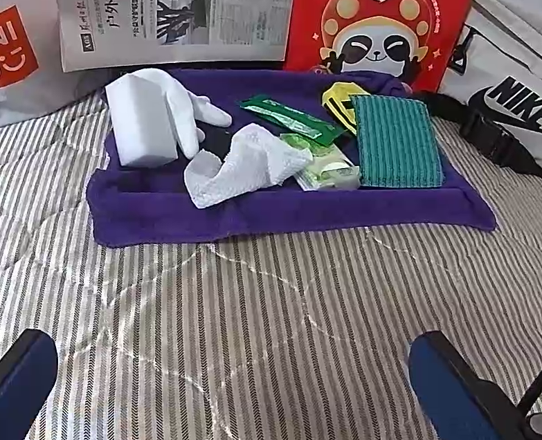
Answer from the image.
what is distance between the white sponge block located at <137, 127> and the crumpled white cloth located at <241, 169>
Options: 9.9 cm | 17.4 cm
9.9 cm
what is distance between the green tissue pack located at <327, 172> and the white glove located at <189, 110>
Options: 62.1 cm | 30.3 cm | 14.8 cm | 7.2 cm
14.8 cm
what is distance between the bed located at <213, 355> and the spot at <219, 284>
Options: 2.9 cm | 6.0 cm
6.0 cm
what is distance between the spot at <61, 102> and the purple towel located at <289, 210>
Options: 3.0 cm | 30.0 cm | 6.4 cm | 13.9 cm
30.0 cm
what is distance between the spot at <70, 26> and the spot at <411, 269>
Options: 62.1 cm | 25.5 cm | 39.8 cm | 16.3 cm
39.8 cm
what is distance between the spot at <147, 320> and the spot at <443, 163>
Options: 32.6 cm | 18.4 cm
32.6 cm
